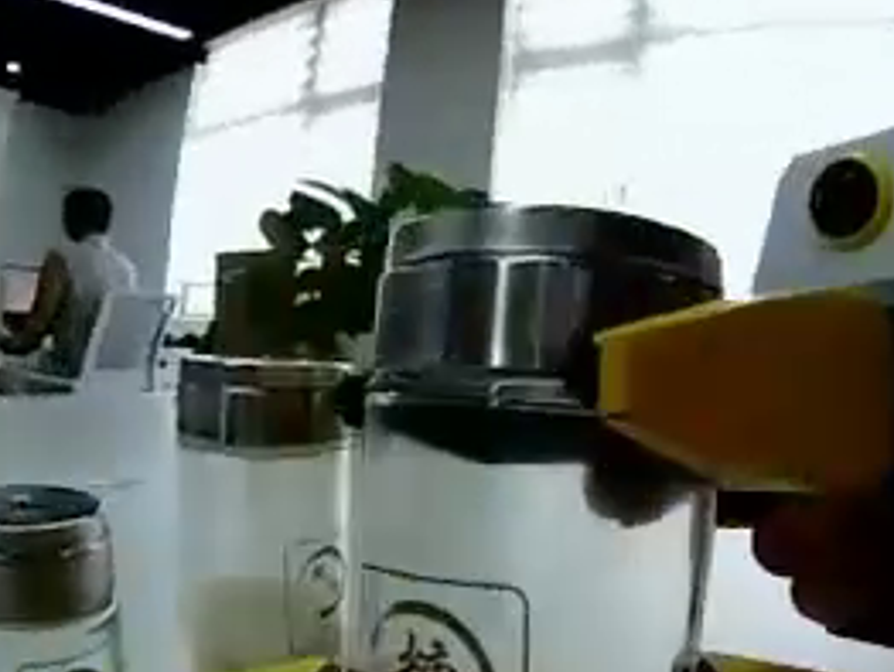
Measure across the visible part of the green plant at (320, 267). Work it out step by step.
Real span ~ 32.7 cm
Endpoints: (259, 336), (409, 168)
Span in the image = sqrt((409 - 259)**2 + (336 - 168)**2) = 225 px
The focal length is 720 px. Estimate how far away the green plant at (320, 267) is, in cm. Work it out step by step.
Depth = focal length * real span / span in the image = 720 * 32.7 / 225 = 104.6 cm
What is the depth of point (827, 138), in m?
2.192
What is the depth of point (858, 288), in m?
0.172
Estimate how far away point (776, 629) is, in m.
0.322
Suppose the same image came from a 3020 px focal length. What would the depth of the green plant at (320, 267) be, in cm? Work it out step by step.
Depth = focal length * real span / span in the image = 3020 * 32.7 / 225 = 438.9 cm
